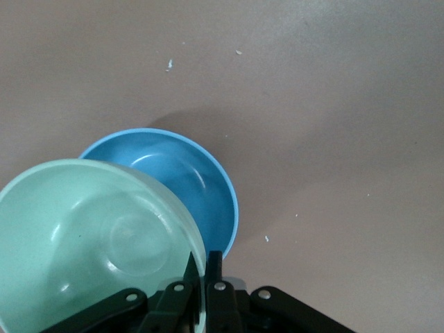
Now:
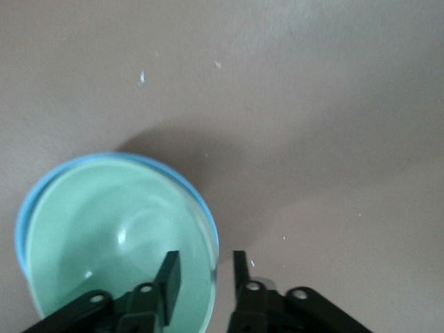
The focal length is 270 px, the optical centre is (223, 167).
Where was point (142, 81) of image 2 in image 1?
[170, 67]
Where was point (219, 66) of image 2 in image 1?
[240, 54]
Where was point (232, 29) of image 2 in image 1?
[252, 20]
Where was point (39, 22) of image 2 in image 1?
[81, 14]
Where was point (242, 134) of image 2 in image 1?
[259, 116]
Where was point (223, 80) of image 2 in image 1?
[243, 66]
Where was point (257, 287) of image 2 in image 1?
on the gripper
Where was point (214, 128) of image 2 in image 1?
[234, 111]
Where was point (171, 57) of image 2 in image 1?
[197, 45]
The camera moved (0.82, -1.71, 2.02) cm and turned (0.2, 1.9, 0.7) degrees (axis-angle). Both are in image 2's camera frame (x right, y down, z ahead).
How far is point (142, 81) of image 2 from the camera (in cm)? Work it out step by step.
Same point in image 1: (170, 67)
Lens distortion: small
Corrected for the turn = (170, 67) rotated by (-0.2, -1.9, -0.7) degrees = (159, 68)
Disparity in x = 159 − 142 = 17 px
Pixels from centre = 159 − 223 = -64 px
Depth = (focal length × move right − pixels from centre × move ahead) ÷ disparity = (270 × 0.82 − (-64) × 2.02) ÷ 17 = (221.4 − (-129.28)) ÷ 17 = 350.68 ÷ 17 = 20.6 cm
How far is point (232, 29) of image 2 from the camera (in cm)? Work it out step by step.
Same point in image 1: (252, 20)
Lens distortion: small
Corrected for the turn = (252, 20) rotated by (-0.2, -1.9, -0.7) degrees = (241, 21)
Disparity in x = 241 − 232 = 9 px, too small to triangulate
Depth by eye ≈ 19.3 cm
